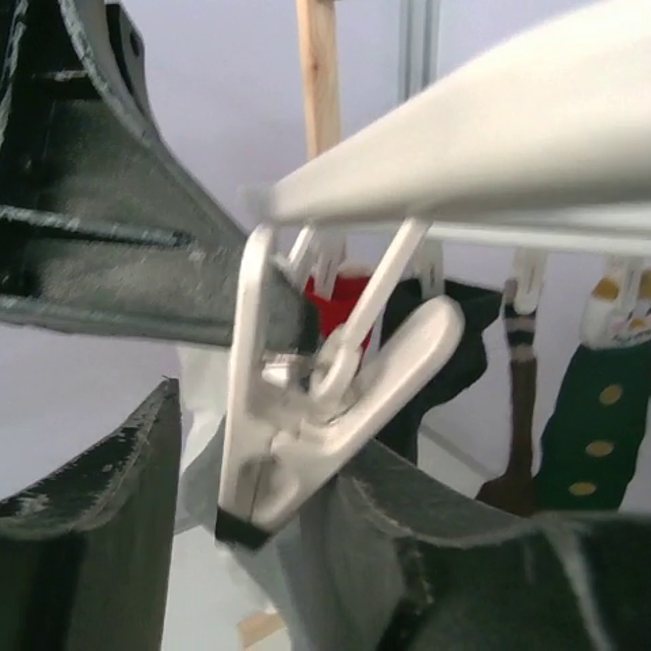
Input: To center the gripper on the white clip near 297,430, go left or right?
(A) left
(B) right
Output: B
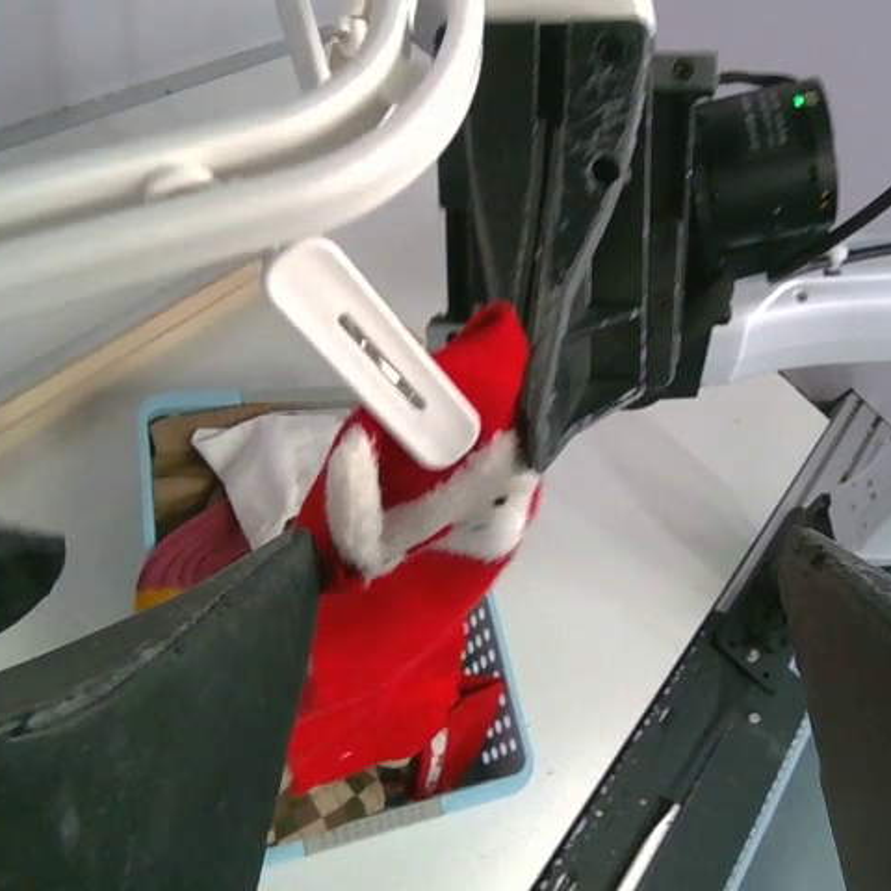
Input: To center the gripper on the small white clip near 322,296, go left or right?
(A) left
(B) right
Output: A
